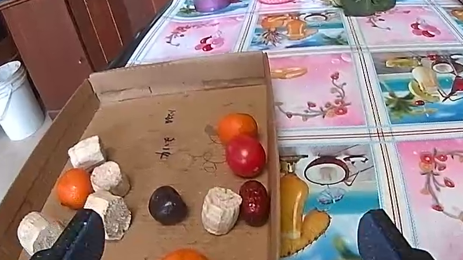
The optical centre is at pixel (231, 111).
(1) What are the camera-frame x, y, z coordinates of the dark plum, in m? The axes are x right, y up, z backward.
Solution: (-0.044, -0.062, -0.234)
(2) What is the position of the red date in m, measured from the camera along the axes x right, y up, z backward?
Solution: (0.016, -0.058, -0.225)
